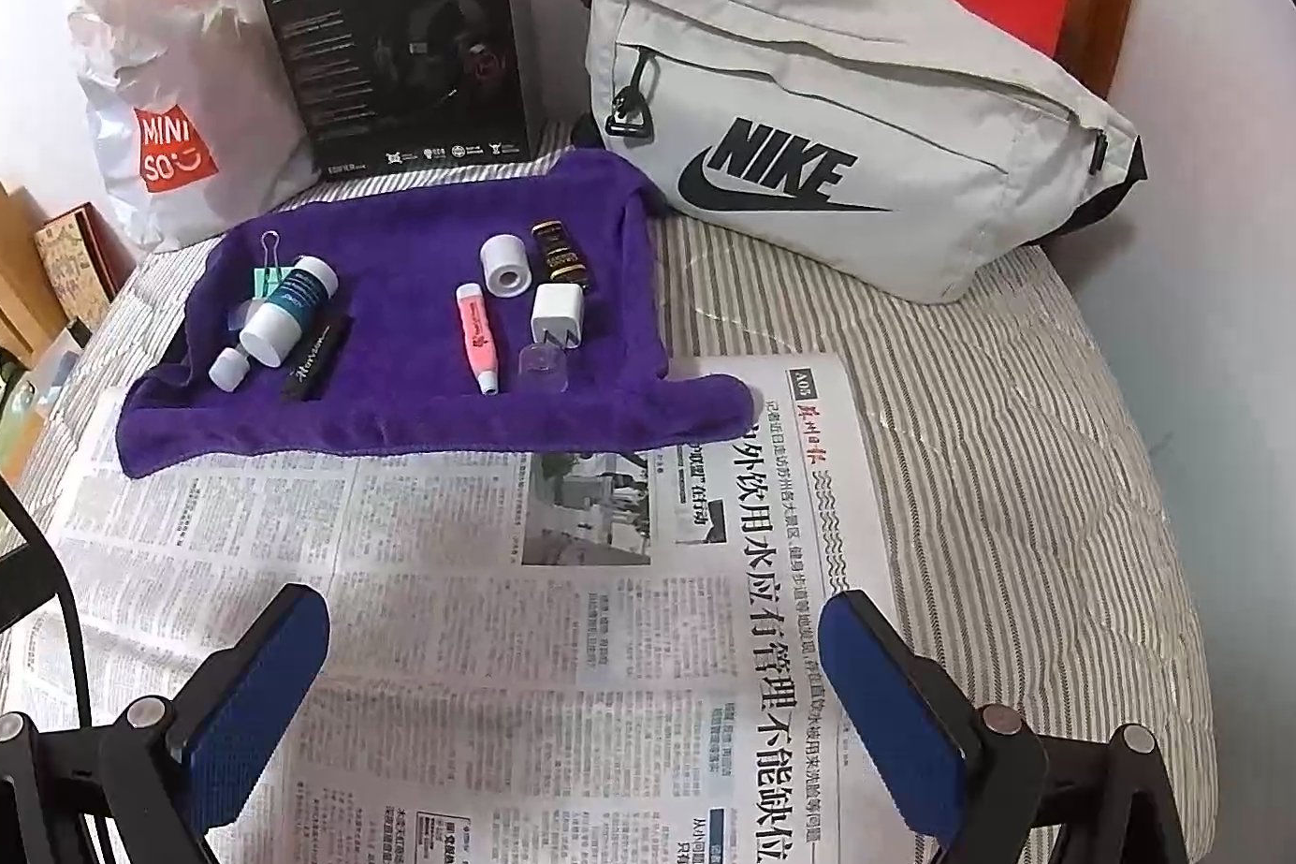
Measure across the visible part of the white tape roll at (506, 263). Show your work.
True span ≈ 4.2 cm
Opposite edges: (499, 235), (512, 297)
Apparent span = sqrt((512 - 499)^2 + (297 - 235)^2) = 63 px
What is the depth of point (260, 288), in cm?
38.9
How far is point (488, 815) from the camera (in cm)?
19.6
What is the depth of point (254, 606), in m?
0.257
